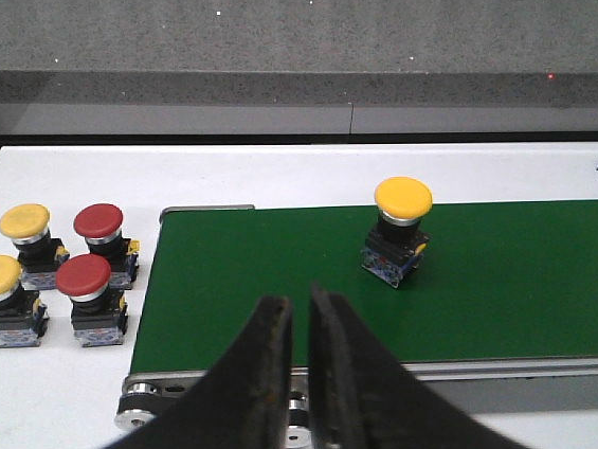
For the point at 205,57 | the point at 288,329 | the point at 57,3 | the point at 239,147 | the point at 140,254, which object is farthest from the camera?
the point at 57,3

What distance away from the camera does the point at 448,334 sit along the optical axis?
13.85 inches

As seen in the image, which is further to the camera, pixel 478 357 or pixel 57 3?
pixel 57 3

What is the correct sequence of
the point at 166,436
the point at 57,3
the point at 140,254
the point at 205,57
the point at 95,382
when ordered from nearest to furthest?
the point at 166,436 → the point at 95,382 → the point at 140,254 → the point at 205,57 → the point at 57,3

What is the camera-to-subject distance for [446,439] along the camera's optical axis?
6.3cm

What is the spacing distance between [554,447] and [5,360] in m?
0.41

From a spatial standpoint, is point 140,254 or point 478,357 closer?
point 478,357

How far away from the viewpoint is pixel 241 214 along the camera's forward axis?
43.6 cm

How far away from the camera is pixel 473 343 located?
347 millimetres

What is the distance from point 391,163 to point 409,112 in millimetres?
64

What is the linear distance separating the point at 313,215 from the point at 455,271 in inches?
4.79

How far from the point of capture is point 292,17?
0.66m

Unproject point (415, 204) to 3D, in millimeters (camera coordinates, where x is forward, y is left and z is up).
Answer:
(333, -75, 13)

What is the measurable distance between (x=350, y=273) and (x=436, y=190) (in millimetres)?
221

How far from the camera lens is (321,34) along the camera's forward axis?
2.042ft

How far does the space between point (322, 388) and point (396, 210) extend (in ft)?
0.79

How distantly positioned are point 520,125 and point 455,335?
1.202ft

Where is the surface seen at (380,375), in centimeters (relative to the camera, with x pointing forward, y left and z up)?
(8.0, -1.2, -2.3)

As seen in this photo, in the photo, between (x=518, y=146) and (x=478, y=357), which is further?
(x=518, y=146)

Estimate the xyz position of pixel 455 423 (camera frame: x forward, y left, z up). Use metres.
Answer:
(0.067, -0.020, -0.025)

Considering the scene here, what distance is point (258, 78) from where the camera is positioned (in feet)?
1.84

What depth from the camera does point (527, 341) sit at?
0.35 meters

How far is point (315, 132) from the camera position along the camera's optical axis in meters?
0.63
